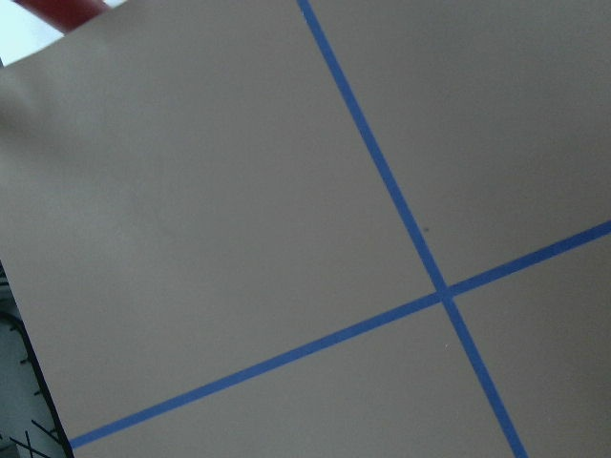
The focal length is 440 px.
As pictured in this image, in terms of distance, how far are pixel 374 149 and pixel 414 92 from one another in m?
0.063

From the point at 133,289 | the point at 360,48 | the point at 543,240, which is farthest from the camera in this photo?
the point at 133,289

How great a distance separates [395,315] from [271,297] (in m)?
0.115

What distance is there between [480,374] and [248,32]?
38.2 cm

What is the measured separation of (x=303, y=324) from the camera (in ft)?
1.353

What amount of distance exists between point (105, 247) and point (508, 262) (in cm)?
38.3

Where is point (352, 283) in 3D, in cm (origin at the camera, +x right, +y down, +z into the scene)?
(4.3, 4.9, 40.6)

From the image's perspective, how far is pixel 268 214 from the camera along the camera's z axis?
420 millimetres

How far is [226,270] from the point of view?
426mm

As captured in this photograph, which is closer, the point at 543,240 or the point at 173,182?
the point at 543,240

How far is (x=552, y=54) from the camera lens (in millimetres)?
383

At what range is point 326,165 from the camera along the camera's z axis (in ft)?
1.354

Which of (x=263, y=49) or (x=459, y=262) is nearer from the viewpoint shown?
(x=459, y=262)

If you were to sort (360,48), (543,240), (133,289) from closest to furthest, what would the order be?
(543,240) → (360,48) → (133,289)

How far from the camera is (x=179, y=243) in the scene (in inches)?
17.10

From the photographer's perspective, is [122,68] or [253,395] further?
[122,68]

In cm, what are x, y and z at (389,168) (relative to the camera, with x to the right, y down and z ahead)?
(7.7, -5.7, 40.3)

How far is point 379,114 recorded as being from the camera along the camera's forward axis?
0.406 metres

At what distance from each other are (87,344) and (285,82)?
32.8cm

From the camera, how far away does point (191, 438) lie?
0.428 meters

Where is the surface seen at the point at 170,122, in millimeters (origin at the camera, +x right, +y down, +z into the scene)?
(-134, -107, 440)

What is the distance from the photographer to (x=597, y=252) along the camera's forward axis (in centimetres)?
37.3

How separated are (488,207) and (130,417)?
395 mm
